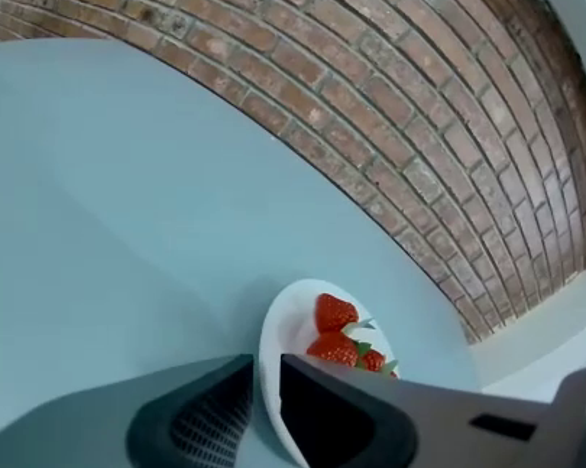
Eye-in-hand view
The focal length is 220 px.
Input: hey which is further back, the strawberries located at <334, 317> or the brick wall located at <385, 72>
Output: brick wall
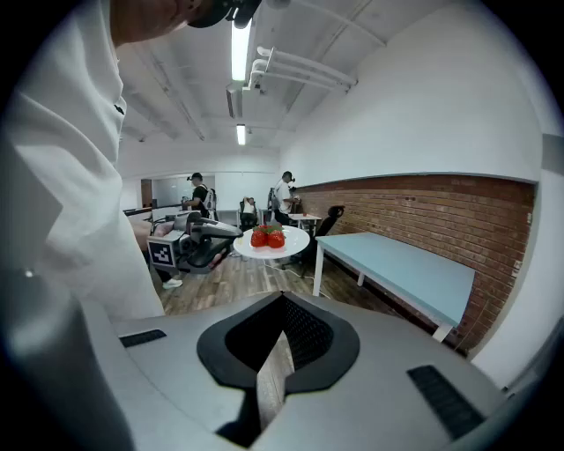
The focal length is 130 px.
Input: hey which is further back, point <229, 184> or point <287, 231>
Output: point <229, 184>
